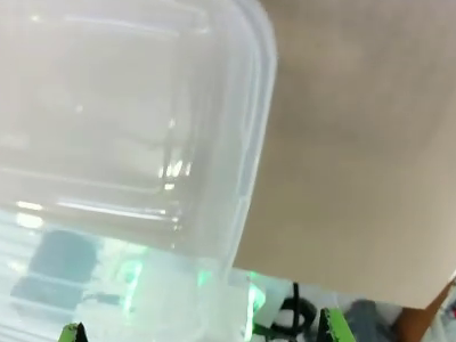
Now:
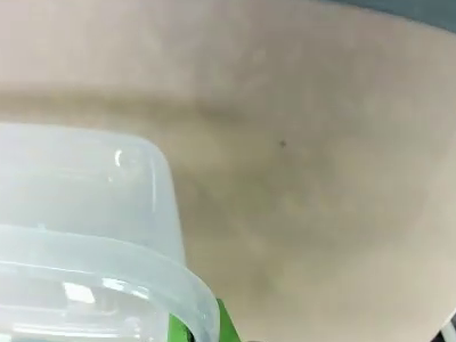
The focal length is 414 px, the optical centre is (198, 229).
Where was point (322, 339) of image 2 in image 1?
[334, 271]
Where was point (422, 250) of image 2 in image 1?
[433, 185]
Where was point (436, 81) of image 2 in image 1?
[445, 21]
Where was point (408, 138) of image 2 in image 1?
[422, 67]
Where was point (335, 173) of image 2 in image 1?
[360, 89]
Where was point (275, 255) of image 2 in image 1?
[302, 163]
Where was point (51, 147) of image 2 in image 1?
[129, 30]
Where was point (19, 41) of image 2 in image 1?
out of view
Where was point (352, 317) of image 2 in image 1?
[365, 250]
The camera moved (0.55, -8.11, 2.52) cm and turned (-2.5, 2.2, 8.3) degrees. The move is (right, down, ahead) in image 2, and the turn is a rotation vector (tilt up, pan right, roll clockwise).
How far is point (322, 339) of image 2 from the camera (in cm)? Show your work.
In image 1: (334, 271)
Lens distortion: too large to triangulate
Depth by eye ≈ 30.4 cm
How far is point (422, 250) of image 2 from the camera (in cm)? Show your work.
In image 1: (433, 185)
Lens distortion: too large to triangulate
Depth by eye ≈ 24.5 cm
